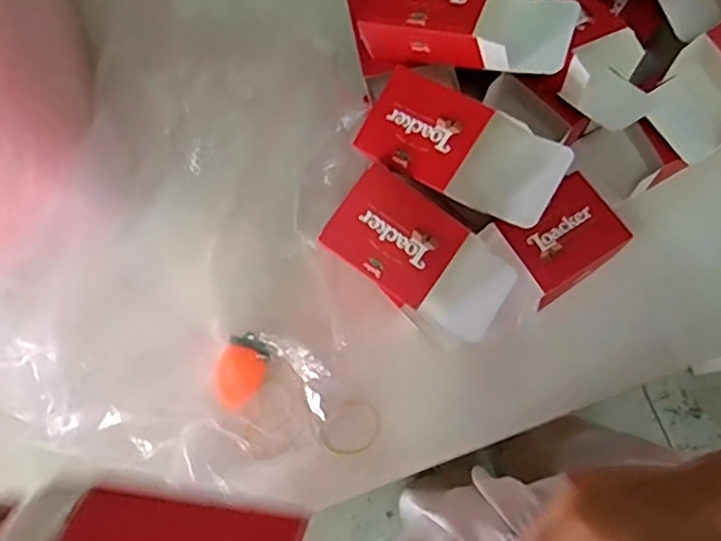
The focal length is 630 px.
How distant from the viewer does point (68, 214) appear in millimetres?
543

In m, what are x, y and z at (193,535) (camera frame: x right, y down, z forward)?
(-0.083, 0.132, 0.313)

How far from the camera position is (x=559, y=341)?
59.2 centimetres

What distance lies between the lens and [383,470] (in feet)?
1.839

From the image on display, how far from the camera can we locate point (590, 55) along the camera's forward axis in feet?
1.949

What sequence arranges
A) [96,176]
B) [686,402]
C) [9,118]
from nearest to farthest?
[9,118], [96,176], [686,402]

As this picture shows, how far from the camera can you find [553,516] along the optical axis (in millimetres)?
323

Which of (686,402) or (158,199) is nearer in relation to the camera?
(158,199)

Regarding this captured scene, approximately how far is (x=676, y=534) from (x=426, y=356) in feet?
1.010

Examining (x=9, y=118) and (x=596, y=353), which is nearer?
(x=9, y=118)

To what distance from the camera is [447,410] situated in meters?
0.584

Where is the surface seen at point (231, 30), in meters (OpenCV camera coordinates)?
(-0.133, -0.248, 0.650)

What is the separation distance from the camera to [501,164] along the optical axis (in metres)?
0.536

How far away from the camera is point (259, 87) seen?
62.6 centimetres

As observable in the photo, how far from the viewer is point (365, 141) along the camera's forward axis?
1.775 feet

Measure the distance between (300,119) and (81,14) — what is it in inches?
10.89

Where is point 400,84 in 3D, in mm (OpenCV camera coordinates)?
(34, -159, 539)

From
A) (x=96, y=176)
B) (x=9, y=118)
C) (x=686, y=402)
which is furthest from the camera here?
(x=686, y=402)

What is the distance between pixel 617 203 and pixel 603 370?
166 millimetres

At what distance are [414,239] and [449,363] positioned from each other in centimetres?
14.5

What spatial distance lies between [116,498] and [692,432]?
1.235 meters

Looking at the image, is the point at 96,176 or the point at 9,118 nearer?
the point at 9,118

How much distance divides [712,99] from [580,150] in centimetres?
12.4
